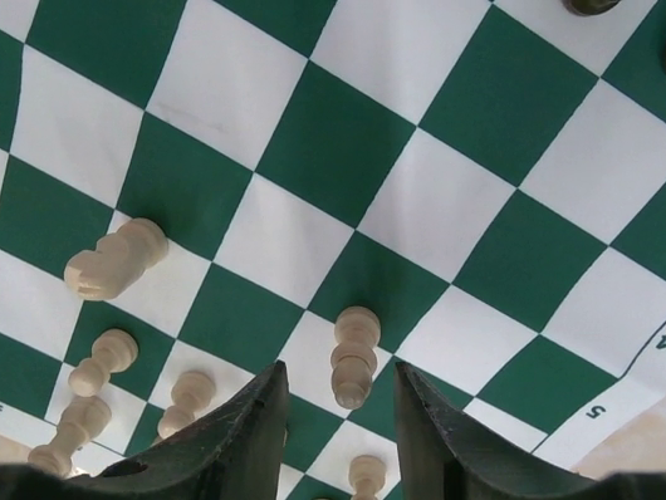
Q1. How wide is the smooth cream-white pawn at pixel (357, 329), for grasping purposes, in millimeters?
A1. Around 14 millimeters, I'd say.

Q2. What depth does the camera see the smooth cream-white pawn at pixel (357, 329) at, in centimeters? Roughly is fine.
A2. The camera is 17 centimeters from the smooth cream-white pawn at pixel (357, 329).

